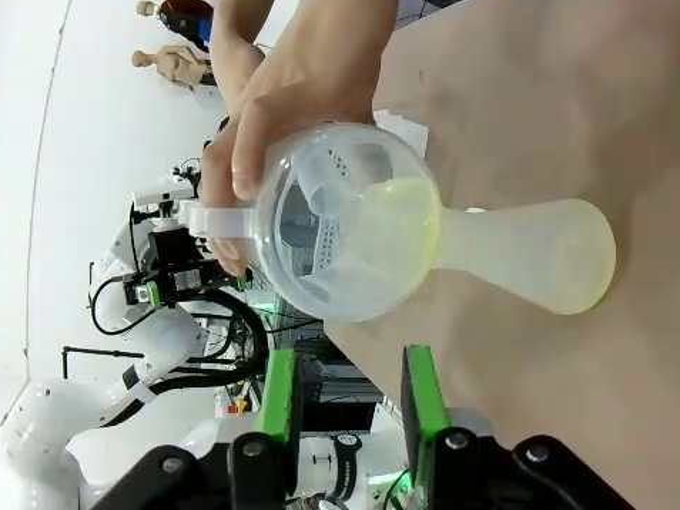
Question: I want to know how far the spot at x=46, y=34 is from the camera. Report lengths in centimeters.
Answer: 391.8 centimeters

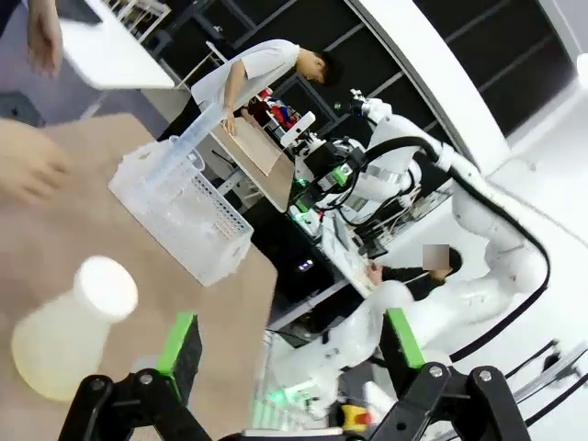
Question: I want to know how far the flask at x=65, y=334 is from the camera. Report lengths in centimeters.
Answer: 21.9 centimeters

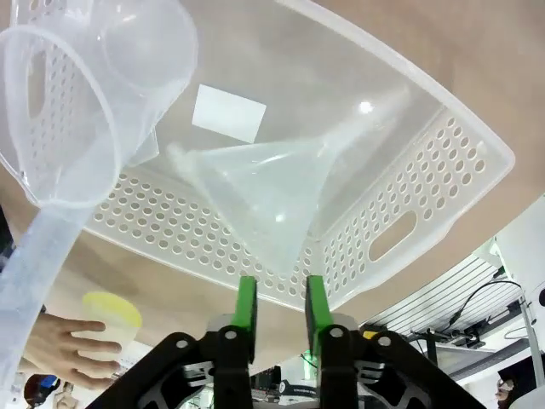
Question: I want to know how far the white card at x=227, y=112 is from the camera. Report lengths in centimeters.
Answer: 22.2 centimeters

